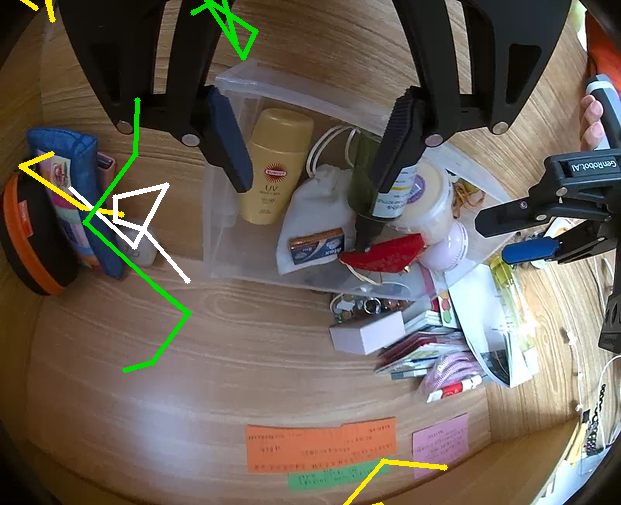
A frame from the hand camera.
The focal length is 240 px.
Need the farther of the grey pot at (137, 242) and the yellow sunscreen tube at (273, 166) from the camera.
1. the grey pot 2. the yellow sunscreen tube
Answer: 1
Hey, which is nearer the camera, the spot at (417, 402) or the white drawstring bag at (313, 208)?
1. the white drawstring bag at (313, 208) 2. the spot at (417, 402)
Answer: 1
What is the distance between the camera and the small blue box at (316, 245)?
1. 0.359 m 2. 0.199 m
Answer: 2
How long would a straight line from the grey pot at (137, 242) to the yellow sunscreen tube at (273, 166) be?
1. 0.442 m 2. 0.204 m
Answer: 2
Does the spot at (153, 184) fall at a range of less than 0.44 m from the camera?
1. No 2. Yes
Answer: 2
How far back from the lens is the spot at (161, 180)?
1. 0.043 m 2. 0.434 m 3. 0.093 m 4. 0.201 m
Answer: 4
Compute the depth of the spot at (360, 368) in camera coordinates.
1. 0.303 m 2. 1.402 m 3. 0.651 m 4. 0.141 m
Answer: 1
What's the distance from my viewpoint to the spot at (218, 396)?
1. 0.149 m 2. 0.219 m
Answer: 2
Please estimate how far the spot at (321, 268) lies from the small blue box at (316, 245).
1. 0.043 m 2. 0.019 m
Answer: 1
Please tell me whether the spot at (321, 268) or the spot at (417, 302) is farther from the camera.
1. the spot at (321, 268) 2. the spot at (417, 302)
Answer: 2
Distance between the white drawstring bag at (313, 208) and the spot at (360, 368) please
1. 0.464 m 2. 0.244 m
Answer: 2
